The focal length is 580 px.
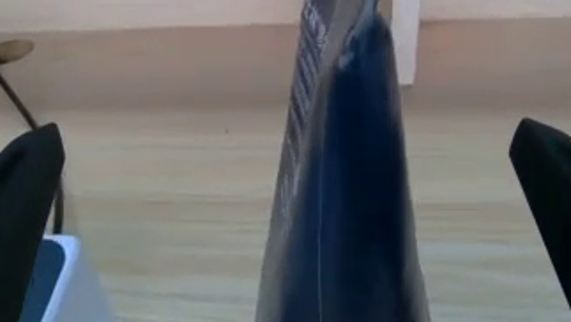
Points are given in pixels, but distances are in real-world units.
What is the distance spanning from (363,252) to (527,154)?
0.054 m

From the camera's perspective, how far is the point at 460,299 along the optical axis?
0.270 metres

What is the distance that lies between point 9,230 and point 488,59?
399 millimetres

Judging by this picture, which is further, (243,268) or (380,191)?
(243,268)

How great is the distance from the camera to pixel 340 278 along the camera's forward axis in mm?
88

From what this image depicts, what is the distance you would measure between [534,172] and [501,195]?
8.46 inches

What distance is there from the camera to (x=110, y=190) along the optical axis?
0.345 meters

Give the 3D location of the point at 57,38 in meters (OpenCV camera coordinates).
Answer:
(-0.209, -0.112, 0.513)

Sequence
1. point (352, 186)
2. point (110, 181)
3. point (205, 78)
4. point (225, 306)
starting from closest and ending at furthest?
point (352, 186), point (225, 306), point (110, 181), point (205, 78)

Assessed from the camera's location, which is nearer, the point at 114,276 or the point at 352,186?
the point at 352,186

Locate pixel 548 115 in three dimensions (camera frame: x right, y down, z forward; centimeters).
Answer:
(16.4, -2.8, 37.4)

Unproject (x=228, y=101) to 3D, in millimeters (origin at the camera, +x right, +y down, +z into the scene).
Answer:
(-41, -42, 407)

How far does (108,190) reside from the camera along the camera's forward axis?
34.5cm

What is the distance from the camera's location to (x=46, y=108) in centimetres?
42.1

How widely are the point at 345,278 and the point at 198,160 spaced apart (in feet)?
0.920

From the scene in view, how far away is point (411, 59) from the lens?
398 millimetres

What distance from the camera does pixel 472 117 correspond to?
0.376 metres

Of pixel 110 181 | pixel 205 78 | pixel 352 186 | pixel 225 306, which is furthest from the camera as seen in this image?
pixel 205 78

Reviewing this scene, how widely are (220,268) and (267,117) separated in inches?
5.16

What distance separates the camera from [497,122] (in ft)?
1.213

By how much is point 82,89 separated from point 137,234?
175 millimetres

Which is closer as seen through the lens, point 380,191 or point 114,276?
point 380,191

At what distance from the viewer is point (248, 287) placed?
27.9 centimetres
